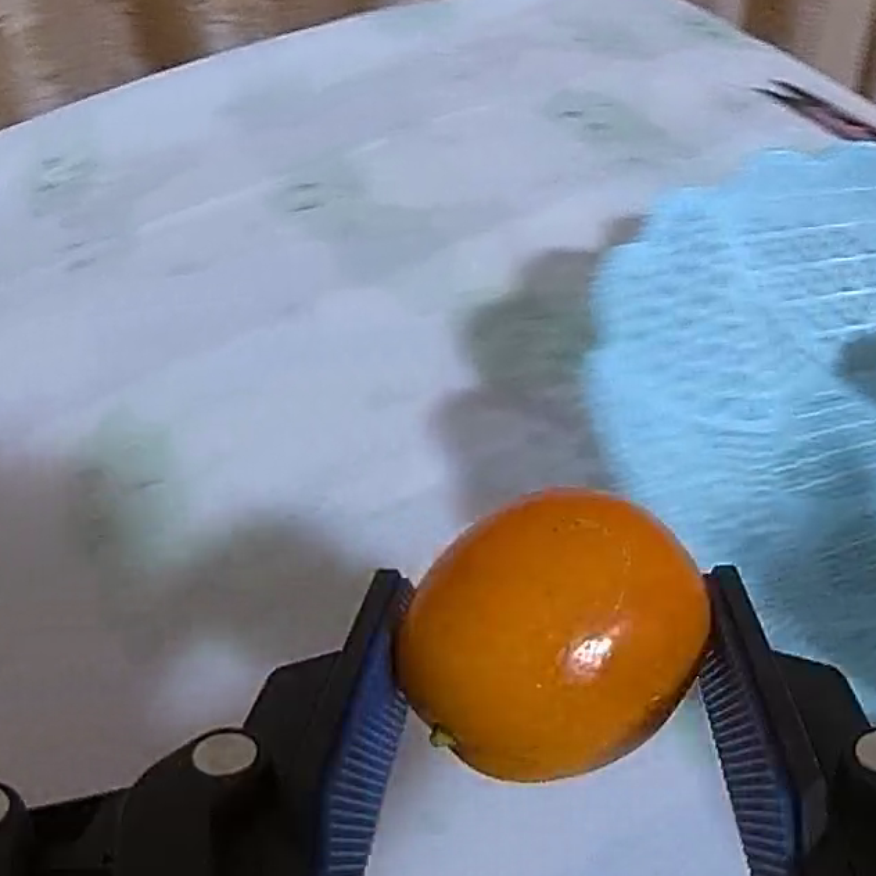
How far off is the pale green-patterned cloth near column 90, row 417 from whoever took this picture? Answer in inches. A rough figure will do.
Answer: Approximately 10 in.
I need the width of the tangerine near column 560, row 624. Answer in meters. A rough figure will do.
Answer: It's about 0.04 m across.
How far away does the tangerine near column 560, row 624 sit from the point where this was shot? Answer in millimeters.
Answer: Looks like 97 mm.
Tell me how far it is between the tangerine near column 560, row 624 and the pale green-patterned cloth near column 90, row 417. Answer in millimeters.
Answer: That's roughly 233 mm.
